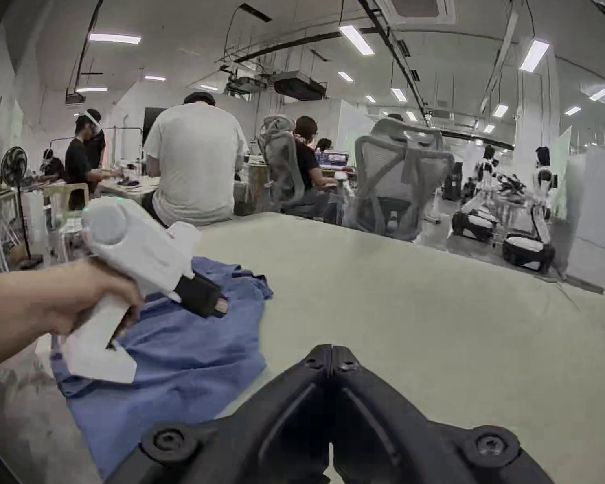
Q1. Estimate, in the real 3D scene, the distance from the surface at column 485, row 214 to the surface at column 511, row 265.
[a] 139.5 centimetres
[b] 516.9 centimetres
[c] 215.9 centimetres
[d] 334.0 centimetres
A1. a

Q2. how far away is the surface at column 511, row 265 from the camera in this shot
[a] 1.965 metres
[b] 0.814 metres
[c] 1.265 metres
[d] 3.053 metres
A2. a

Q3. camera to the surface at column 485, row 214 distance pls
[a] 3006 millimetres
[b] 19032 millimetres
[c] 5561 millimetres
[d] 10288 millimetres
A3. a

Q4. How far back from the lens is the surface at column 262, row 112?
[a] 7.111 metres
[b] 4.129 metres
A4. a

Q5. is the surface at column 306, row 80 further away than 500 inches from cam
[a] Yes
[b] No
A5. b

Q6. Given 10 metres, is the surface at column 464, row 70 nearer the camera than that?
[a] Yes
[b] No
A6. a

